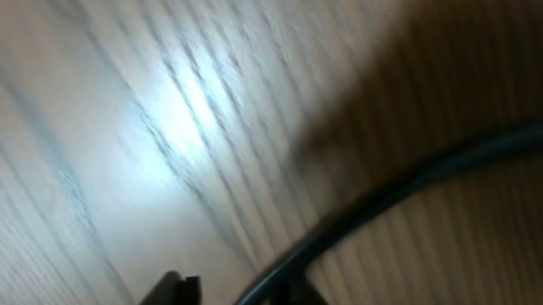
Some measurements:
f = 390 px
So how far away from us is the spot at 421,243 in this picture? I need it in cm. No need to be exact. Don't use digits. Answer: Twelve centimetres
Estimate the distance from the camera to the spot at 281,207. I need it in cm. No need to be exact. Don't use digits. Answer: Thirteen centimetres
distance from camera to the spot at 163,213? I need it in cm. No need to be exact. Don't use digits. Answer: Fourteen centimetres
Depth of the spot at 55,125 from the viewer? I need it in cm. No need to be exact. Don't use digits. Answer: Thirteen centimetres
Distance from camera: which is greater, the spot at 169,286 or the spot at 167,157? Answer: The spot at 167,157
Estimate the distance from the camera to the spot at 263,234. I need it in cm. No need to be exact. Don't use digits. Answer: Thirteen centimetres
